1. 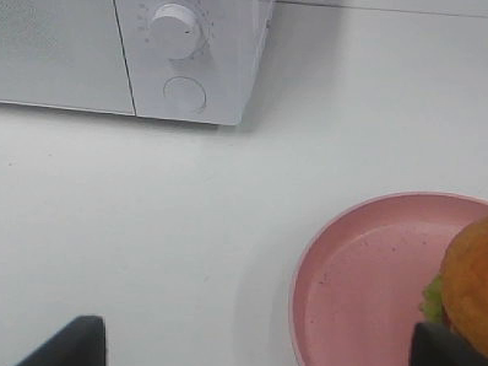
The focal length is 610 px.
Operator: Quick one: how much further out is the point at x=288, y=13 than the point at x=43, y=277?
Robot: about 227 millimetres
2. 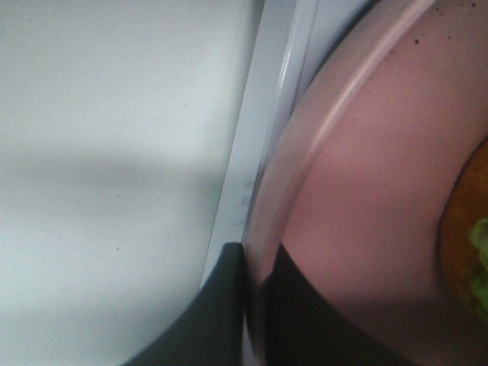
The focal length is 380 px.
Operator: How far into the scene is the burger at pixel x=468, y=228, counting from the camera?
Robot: about 139 millimetres
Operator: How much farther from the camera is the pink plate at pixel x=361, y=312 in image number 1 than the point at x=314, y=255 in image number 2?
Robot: 267 millimetres
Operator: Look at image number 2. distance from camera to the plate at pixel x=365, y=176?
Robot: about 128 millimetres
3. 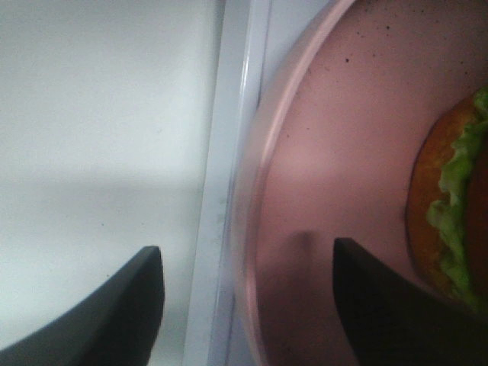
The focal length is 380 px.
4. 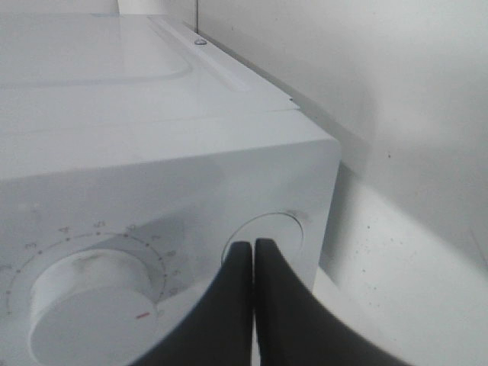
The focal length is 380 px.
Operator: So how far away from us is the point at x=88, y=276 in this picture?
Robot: about 109 millimetres
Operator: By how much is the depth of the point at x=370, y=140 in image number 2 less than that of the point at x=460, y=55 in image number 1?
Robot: 473 millimetres
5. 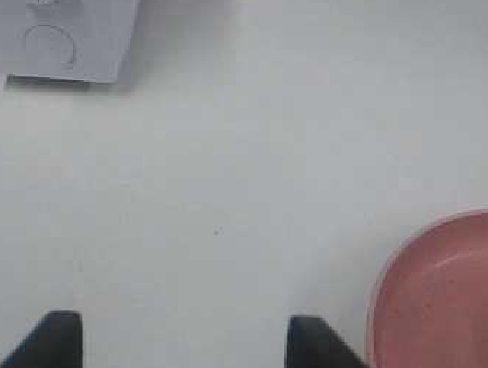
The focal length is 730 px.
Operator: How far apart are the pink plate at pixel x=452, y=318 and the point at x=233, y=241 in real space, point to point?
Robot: about 129 millimetres
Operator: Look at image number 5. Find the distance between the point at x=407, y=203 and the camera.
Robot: about 467 millimetres
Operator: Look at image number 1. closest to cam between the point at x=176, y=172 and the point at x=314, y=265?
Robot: the point at x=314, y=265
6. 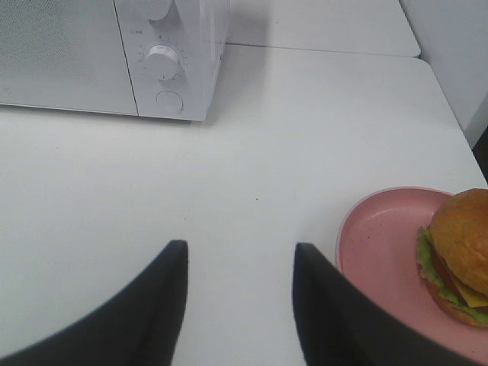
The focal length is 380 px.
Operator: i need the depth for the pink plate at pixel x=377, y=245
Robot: about 387 millimetres
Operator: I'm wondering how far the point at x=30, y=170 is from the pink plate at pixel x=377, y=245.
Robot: about 418 millimetres
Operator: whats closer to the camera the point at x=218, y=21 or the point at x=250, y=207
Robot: the point at x=250, y=207
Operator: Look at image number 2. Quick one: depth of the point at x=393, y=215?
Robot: about 139 millimetres
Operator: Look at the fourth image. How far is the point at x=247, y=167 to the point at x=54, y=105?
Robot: about 73 millimetres
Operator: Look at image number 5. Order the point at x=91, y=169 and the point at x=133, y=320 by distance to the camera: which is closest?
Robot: the point at x=133, y=320
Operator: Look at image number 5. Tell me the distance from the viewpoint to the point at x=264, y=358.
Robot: about 390 millimetres
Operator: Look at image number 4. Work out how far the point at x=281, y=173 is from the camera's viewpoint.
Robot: about 135 millimetres
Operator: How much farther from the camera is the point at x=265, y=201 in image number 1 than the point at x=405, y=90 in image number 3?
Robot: 320 millimetres
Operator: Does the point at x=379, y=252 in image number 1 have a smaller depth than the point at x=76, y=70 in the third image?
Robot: no
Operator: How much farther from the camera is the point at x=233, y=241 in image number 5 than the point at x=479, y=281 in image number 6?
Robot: 153 millimetres
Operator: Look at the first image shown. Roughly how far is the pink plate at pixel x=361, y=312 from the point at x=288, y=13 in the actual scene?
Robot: about 385 millimetres
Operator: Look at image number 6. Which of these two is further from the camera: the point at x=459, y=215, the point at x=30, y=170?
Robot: the point at x=30, y=170
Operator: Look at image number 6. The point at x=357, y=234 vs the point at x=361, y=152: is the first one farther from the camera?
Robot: no
